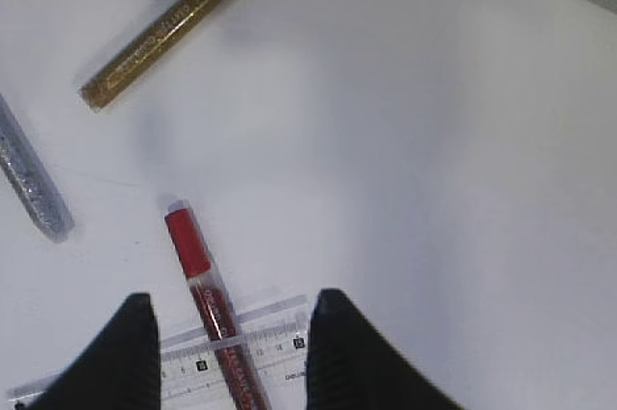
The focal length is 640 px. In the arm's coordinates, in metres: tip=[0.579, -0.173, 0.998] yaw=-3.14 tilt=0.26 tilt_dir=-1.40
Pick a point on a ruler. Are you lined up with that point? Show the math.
Ruler: pixel (279, 347)
Going straight down, the gripper lands at: (240, 155)
Offset right in the image: about 0.020 m
Offset up in the image: about -0.092 m
Image right, in the arm's axes = (cos(yaw), sin(yaw)) = (cos(-3.14), sin(-3.14)) = (-1.000, -0.002)
Image up, in the arm's axes = (-sin(yaw), cos(yaw)) = (0.002, -1.000)
Move = offset right * image right + offset up * image up = 0.020 * (-1.000, -0.002) + (-0.092) * (0.002, -1.000) = (-0.020, 0.092) m
New position = tip + move = (0.579, -0.173) + (-0.020, 0.092) = (0.559, -0.081) m
Length of the move = sqrt((-0.020)^2 + 0.092^2) = 0.094 m
Lined up (within 0.02 m)? 0.094 >= 0.02, so no
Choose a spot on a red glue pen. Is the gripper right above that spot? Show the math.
Red glue pen: pixel (216, 326)
Going straight down, the gripper lands at: (240, 155)
Offset right in the image: about -0.012 m
Offset up in the image: about -0.083 m
Image right, in the arm's axes = (cos(yaw), sin(yaw)) = (cos(-3.14), sin(-3.14)) = (-1.000, -0.002)
Image up, in the arm's axes = (-sin(yaw), cos(yaw)) = (0.002, -1.000)
Move = offset right * image right + offset up * image up = -0.012 * (-1.000, -0.002) + (-0.083) * (0.002, -1.000) = (0.012, 0.083) m
New position = tip + move = (0.579, -0.173) + (0.012, 0.083) = (0.591, -0.090) m
Length of the move = sqrt(0.012^2 + 0.083^2) = 0.084 m
Lined up (within 0.02 m)? 0.084 >= 0.02, so no
